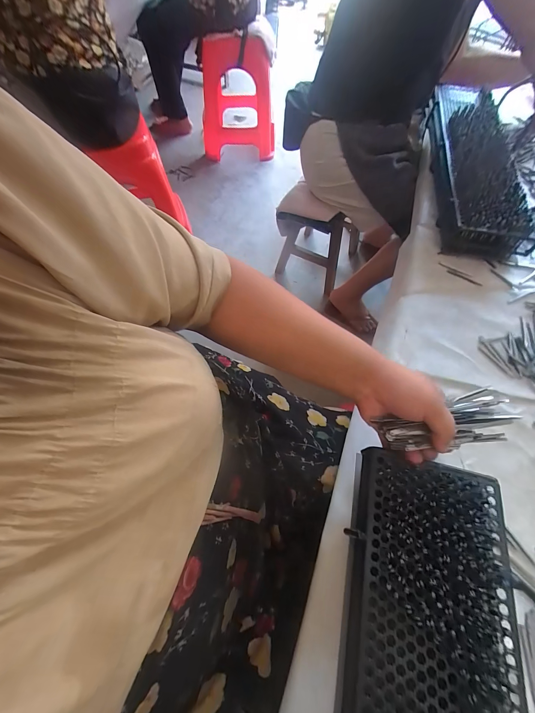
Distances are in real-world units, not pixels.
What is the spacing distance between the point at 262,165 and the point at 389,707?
182.9 centimetres

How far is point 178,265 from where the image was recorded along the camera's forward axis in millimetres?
261

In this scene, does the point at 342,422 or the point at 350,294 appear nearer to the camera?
the point at 342,422

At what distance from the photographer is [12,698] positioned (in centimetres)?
14.4

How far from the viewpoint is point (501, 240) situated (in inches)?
20.46

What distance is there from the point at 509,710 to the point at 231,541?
266 millimetres

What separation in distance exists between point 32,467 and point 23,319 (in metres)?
0.082

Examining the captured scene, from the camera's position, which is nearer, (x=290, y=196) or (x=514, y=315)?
(x=514, y=315)

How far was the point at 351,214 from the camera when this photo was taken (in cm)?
85.8

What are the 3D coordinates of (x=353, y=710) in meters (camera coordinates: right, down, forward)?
(0.071, 0.292, 0.231)

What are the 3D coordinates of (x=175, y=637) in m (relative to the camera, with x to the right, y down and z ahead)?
(-0.083, 0.255, 0.254)

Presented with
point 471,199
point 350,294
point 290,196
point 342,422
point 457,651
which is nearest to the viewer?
point 457,651

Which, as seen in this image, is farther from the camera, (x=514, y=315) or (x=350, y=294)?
(x=350, y=294)

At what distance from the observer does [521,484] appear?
379 mm

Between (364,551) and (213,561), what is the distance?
0.155 m

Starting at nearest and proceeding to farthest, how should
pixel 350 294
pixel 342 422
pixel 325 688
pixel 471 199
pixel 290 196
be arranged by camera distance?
pixel 325 688 < pixel 342 422 < pixel 471 199 < pixel 290 196 < pixel 350 294

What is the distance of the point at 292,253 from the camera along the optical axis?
110.8cm

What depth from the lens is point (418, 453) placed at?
304 mm

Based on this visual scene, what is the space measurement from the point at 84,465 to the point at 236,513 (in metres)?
0.187

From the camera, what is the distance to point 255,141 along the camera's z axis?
4.545 feet

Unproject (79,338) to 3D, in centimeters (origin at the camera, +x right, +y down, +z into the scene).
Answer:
(-12.0, -1.1, 17.8)

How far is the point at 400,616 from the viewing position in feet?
0.855

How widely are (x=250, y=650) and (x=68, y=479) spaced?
355 millimetres
